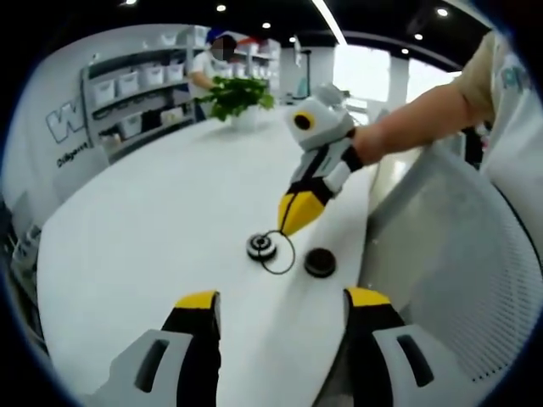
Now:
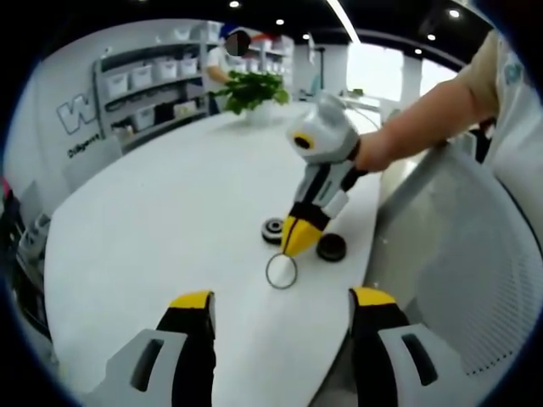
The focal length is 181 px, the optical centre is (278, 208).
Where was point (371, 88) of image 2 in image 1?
[358, 90]
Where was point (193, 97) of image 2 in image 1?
[179, 103]
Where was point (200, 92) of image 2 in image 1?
[187, 99]
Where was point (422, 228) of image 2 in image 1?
[415, 237]
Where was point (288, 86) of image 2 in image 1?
[275, 89]
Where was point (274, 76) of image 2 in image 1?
[259, 81]
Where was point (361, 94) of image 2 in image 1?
[348, 96]
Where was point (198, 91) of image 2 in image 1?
[185, 97]
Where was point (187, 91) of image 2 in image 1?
[174, 98]
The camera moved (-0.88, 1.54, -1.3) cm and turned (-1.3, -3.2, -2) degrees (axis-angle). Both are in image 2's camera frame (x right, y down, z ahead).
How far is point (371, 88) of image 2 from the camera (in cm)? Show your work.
In image 1: (358, 90)
Lens distortion: too large to triangulate
Depth by eye ≈ 343.2 cm
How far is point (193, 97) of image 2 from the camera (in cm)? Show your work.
In image 1: (179, 103)
Lens distortion: too large to triangulate
Depth by eye ≈ 222.2 cm
